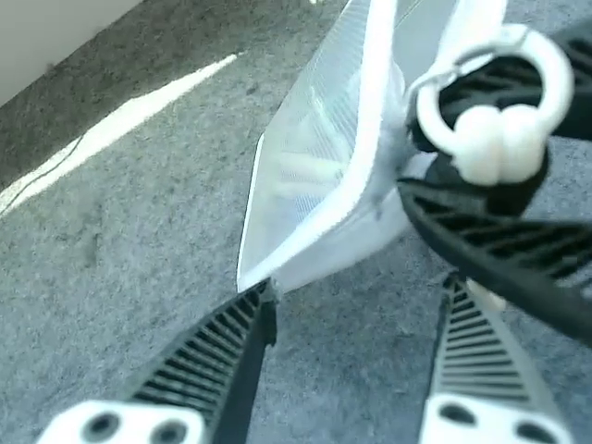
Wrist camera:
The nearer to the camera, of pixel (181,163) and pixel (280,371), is pixel (280,371).
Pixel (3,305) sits 35.1 cm from the camera.
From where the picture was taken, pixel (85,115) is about 40.3 cm away.
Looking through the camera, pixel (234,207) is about 32.3 cm away.
